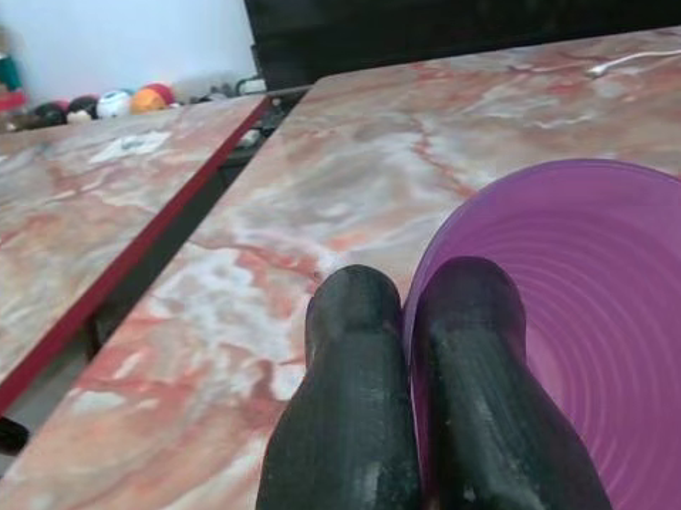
Input: Which has more distance from the camera: the spot at pixel (93, 397) or the spot at pixel (370, 78)? Reply in plain English.
Output: Farther: the spot at pixel (370, 78)
